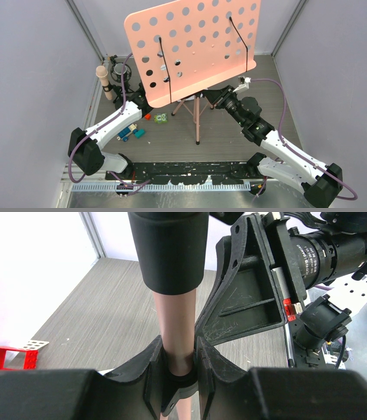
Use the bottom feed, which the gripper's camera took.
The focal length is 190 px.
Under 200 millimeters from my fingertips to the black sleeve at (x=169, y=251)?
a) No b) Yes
b
